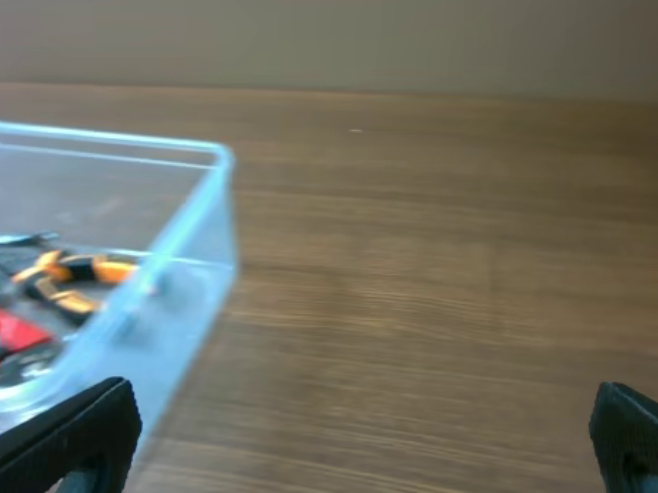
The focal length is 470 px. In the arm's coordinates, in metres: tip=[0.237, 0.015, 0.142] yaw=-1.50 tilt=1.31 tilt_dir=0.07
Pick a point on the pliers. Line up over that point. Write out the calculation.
Pliers: pixel (13, 363)
Going straight down, the gripper lands: below the picture
Gap right in the picture ≈ -0.199 m
Gap up in the picture ≈ 0.102 m
Picture right, in the arm's axes = (cos(yaw), sin(yaw)) = (cos(-1.50), sin(-1.50)) = (0.071, -0.997)
Picture up, in the arm's axes = (-sin(yaw), cos(yaw)) = (0.997, 0.071)
Move = gap right × picture right + gap up × picture up = -0.199 × (0.071, -0.997) + 0.102 × (0.997, 0.071) = (0.088, 0.206) m
Target = tip + move = (0.237, 0.015) + (0.088, 0.206) = (0.325, 0.221) m
Length of the move = √(0.088² + 0.206²) = 0.224 m
Lined up before moving (within 0.02 m)? 0.224 ≥ 0.02, so no
